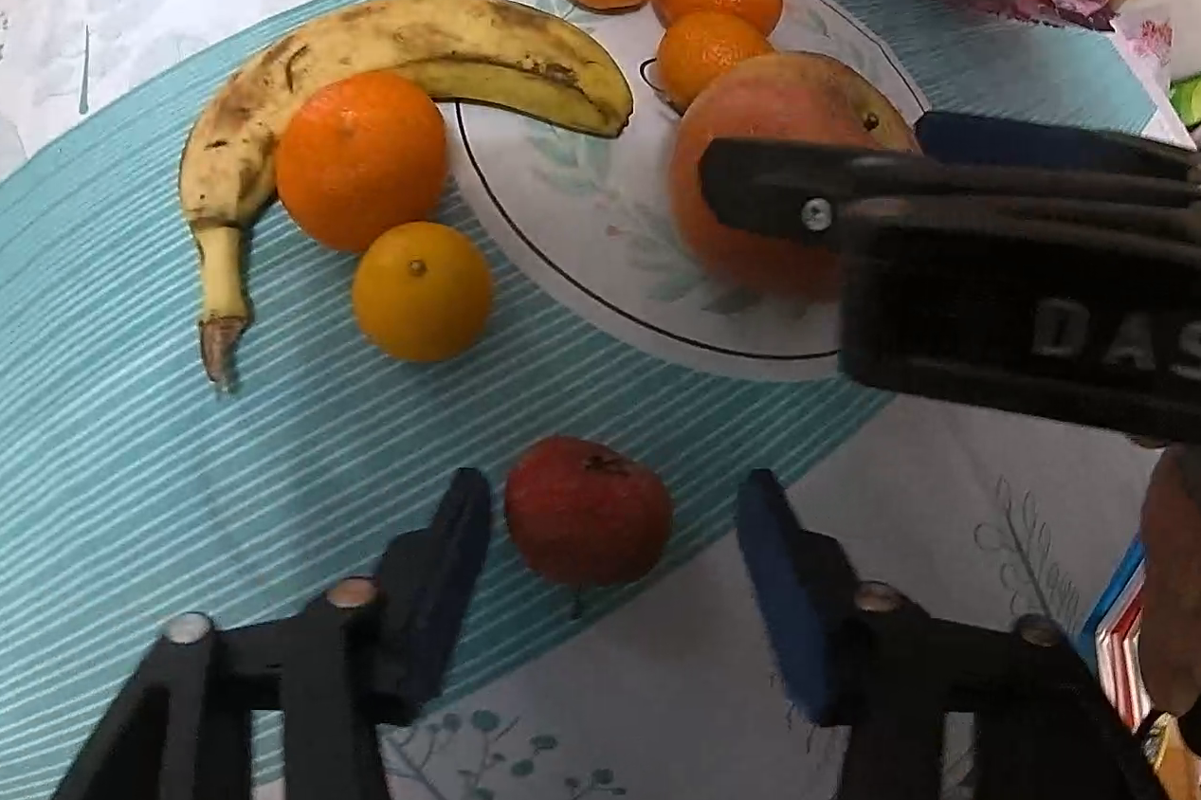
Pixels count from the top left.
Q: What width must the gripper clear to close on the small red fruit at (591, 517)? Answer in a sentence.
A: For the small red fruit at (591, 517), the width is 35mm.
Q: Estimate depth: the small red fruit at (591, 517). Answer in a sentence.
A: The small red fruit at (591, 517) lies at roughly 110mm from the camera.
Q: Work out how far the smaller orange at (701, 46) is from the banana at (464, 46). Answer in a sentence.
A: The distance of the smaller orange at (701, 46) from the banana at (464, 46) is about 68mm.
